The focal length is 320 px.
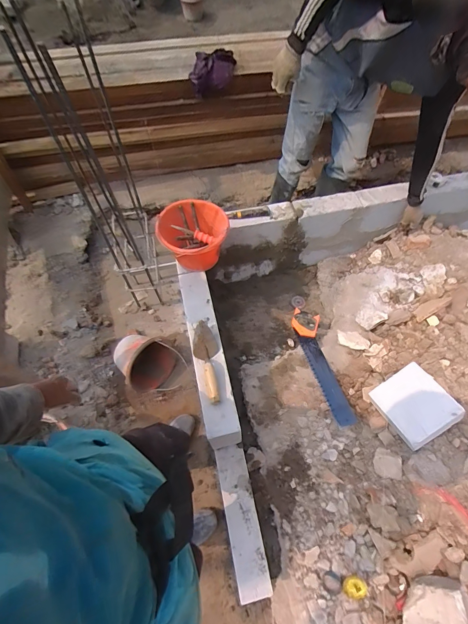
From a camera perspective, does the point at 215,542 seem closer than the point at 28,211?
Yes

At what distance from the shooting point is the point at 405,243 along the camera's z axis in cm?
134.0

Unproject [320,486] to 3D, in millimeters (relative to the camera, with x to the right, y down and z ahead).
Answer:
(284, 571, 981)

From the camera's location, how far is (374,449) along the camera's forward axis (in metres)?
0.98

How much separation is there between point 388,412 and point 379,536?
0.36 meters

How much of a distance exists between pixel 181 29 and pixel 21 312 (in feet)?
6.54

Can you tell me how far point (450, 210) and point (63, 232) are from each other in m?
1.77

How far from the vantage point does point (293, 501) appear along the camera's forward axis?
3.189 ft

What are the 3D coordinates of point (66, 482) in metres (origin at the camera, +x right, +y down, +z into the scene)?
(-0.166, 0.172, 0.314)

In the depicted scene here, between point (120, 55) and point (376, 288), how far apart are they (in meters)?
1.34

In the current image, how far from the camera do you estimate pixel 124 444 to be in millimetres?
550

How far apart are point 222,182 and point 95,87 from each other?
66.3cm

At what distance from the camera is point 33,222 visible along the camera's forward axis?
5.042ft

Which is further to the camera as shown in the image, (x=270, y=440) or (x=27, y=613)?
(x=270, y=440)

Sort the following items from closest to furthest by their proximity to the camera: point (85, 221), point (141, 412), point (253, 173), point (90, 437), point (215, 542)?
1. point (90, 437)
2. point (215, 542)
3. point (141, 412)
4. point (85, 221)
5. point (253, 173)

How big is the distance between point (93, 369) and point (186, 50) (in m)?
1.34

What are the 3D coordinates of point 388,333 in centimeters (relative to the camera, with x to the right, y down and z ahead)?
(58.1, 8.6, 115.7)

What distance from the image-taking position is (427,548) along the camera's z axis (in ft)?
2.62

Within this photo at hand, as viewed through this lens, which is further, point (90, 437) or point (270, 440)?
point (270, 440)

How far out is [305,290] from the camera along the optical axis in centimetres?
146.3

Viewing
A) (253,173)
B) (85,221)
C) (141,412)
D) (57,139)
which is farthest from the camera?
(253,173)

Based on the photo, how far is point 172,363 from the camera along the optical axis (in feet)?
4.34

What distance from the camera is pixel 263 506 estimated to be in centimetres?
100.0
